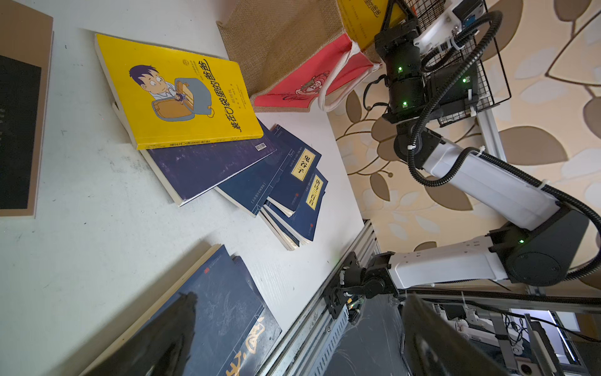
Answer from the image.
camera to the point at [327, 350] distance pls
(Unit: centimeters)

46.0

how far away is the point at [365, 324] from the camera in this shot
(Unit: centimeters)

60.1

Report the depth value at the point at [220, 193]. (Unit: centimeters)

34.5

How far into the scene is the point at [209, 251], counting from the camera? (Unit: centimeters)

30.7

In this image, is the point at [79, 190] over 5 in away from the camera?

yes

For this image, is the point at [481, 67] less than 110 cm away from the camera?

yes

